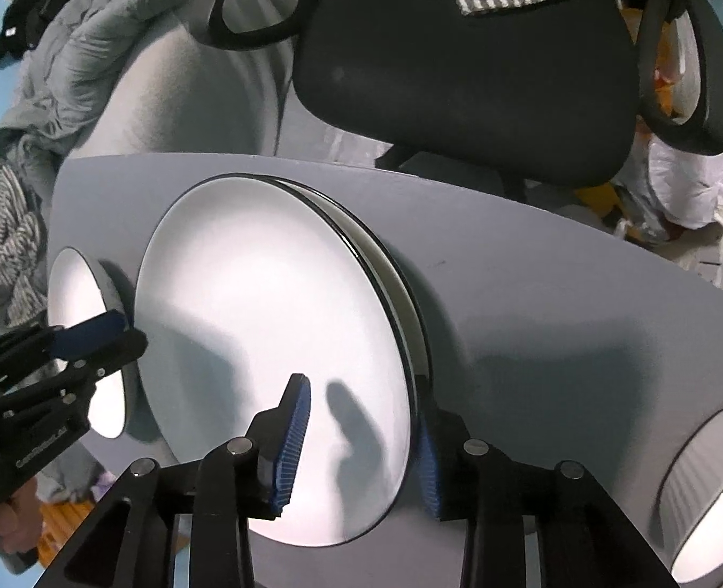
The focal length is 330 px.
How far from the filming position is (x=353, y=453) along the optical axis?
0.134 m

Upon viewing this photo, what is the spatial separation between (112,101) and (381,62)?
68.6cm

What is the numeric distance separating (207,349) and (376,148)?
0.780 metres

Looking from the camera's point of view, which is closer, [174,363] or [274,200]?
[274,200]

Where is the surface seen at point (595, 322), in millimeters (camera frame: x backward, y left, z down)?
(-119, -104, 12)

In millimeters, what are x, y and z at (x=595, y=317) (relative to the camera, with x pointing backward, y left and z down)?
(-119, -103, 9)

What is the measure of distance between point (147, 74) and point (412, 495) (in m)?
0.852

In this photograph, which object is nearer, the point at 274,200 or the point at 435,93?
the point at 274,200

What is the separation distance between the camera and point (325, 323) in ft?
0.455

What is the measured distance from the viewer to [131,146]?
53.3cm

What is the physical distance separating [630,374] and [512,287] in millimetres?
78

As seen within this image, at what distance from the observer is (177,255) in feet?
0.483

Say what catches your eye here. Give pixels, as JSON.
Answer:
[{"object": "ribbed bowl", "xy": [721, 491]}]

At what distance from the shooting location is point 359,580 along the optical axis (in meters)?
0.185

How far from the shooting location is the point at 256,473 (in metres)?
0.067

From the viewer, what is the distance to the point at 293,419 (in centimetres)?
8.7

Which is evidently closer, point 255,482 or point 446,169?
point 255,482

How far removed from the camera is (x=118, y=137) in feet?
1.726
